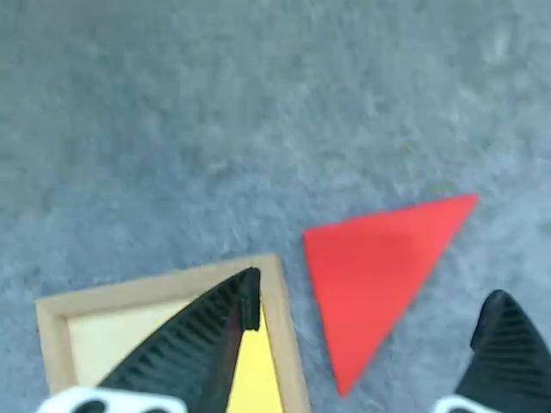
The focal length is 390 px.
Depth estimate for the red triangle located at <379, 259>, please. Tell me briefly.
I'd estimate 160mm.
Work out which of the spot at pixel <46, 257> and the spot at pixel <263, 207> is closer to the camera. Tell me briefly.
The spot at pixel <263, 207>, by the look of it.
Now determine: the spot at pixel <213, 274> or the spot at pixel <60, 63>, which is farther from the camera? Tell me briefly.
The spot at pixel <60, 63>, I'd say.
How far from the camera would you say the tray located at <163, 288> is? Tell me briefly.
It's about 177mm away.
